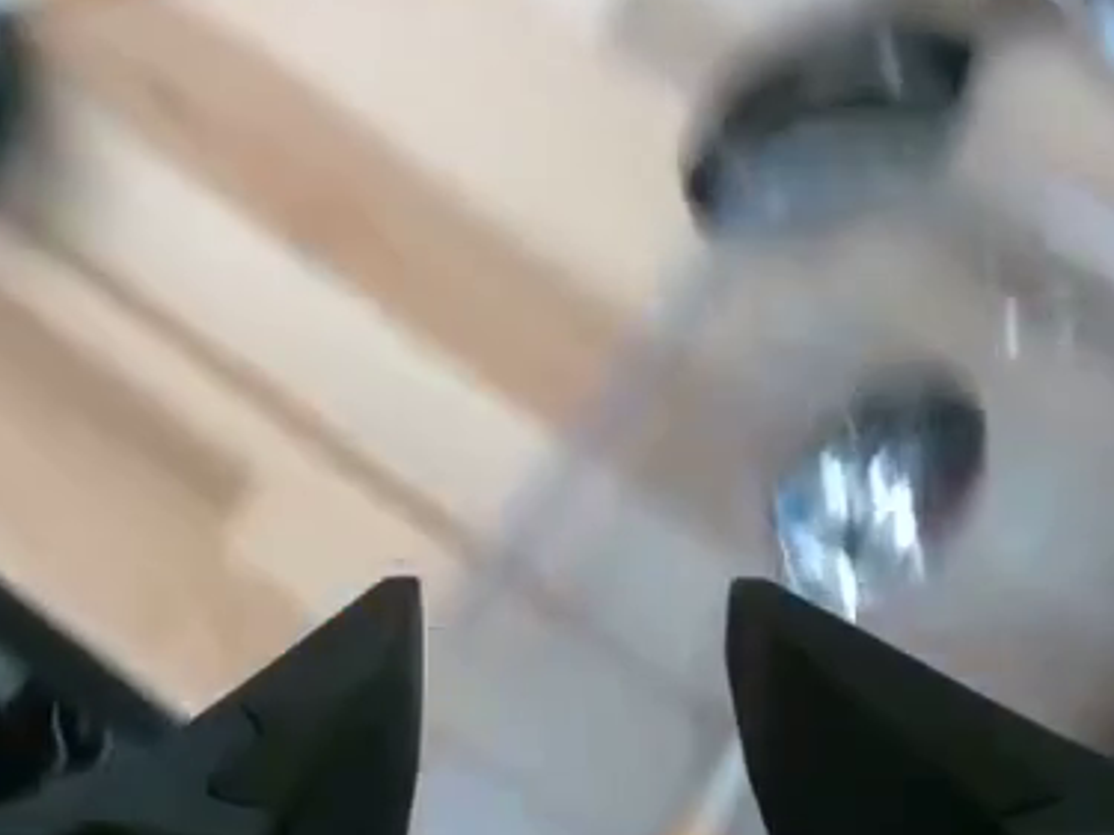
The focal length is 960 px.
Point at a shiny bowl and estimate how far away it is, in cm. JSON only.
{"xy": [874, 491], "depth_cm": 23.9}
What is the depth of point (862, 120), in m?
0.229
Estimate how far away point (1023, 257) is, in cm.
23.1
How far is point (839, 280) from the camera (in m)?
0.240
